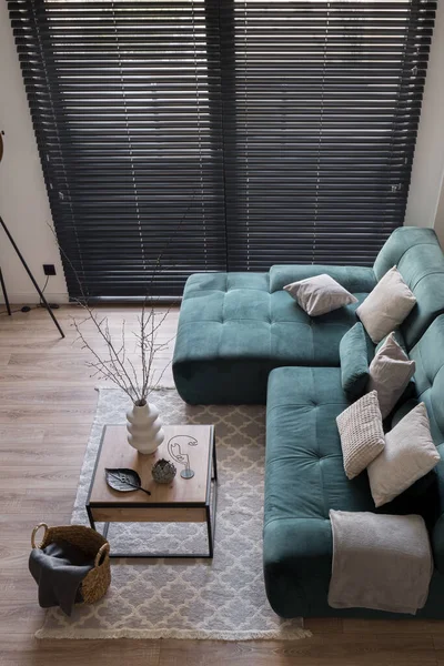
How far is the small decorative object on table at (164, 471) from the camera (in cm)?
279.1
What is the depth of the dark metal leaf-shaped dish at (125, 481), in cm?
282.4
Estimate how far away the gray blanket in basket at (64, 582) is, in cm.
266.0
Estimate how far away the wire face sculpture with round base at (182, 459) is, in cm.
298.4
